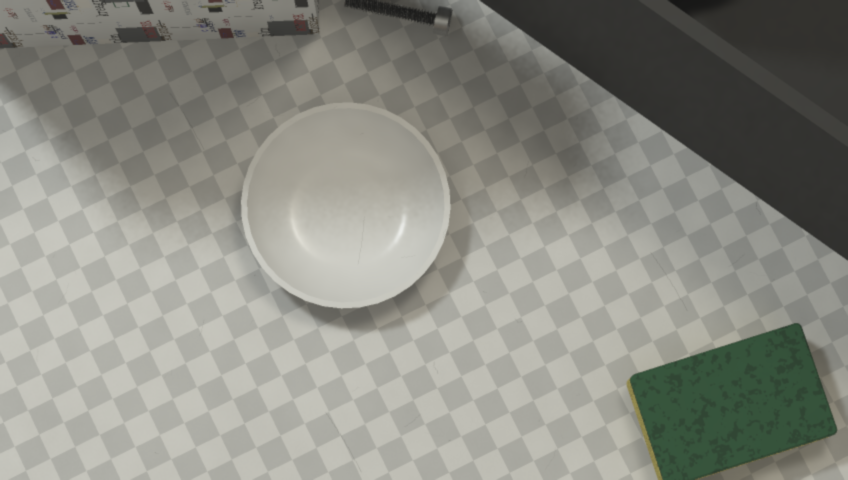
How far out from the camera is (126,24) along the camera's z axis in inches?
43.34

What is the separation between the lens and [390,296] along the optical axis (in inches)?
42.98

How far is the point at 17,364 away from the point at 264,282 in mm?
133

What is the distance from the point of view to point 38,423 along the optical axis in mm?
1103

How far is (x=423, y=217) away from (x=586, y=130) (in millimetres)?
98

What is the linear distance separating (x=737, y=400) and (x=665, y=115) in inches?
5.85

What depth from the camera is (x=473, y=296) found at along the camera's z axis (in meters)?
1.115

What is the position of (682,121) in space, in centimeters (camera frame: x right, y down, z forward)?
(13.0, -6.0, 109.1)

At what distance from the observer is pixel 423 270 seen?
109.4 cm

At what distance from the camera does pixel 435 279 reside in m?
1.116

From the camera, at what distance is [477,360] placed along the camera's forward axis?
1.109m

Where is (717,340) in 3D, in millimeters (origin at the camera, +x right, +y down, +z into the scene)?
(150, 51, 1111)

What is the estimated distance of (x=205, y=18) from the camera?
1.097 meters

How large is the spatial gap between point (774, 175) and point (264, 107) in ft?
0.872
